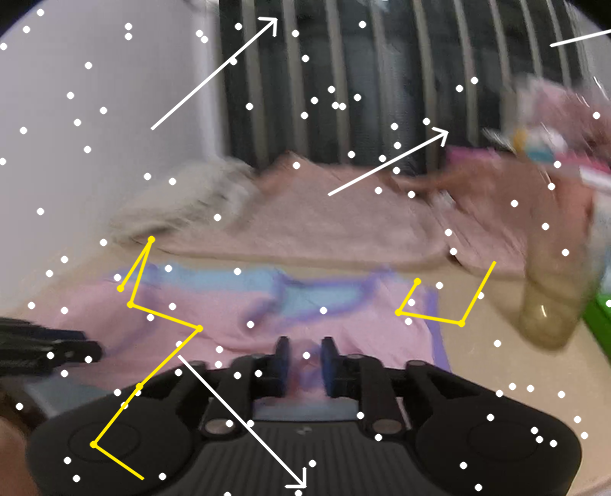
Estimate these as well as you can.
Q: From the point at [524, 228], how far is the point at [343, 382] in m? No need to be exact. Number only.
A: 0.53
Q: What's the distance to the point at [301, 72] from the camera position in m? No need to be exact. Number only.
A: 0.76
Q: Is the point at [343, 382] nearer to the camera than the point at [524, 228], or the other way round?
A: point at [343, 382]
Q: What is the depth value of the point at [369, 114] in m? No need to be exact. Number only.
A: 0.77
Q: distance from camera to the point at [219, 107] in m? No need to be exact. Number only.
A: 0.83
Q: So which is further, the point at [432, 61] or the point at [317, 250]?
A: point at [432, 61]
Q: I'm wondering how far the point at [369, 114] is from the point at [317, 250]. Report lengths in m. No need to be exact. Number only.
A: 0.59
